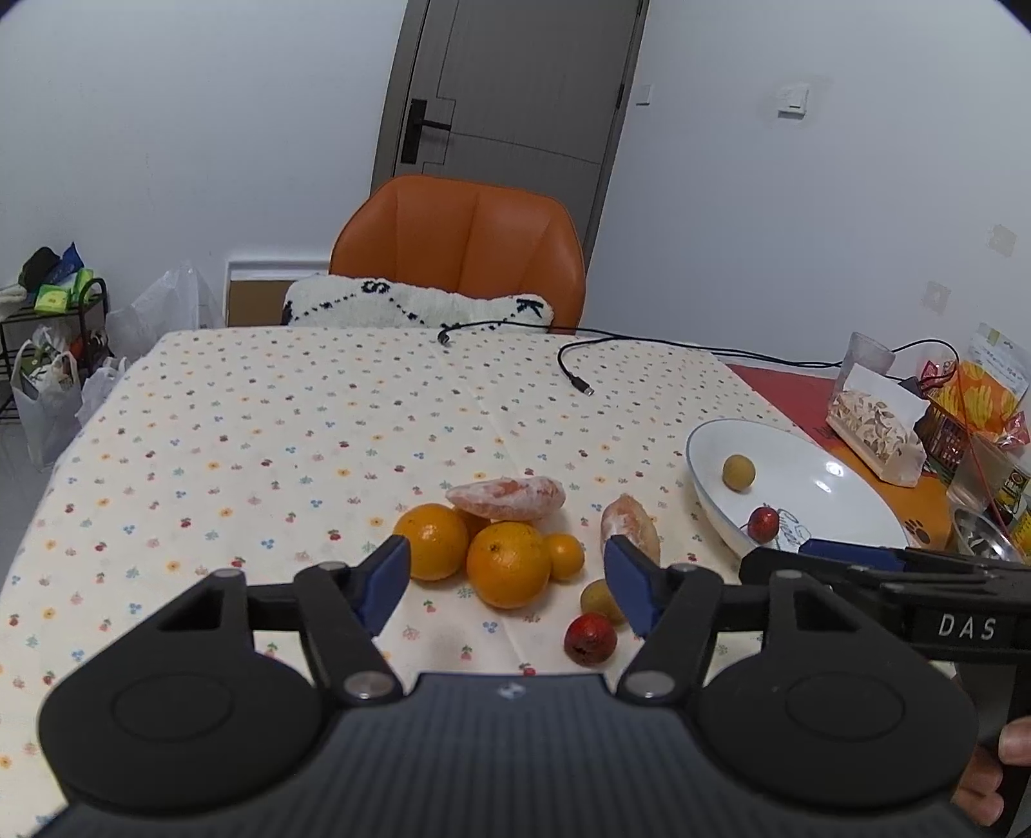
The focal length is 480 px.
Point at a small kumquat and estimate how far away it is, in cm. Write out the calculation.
Pixel: (562, 555)
Edges: (561, 533), (571, 580)
Size in the image = √((571 - 561)² + (580 - 533)²) = 48 px
Real size ≈ 2.5 cm
Distance = focal length · real size / size in the image = 480 · 2.5 / 48 = 25.0 cm
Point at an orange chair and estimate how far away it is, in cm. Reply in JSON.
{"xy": [462, 247], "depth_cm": 88.4}
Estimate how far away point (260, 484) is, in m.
0.262
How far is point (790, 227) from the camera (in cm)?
95.5
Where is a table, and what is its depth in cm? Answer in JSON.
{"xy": [270, 412], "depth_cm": 32.8}
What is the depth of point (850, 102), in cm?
69.7
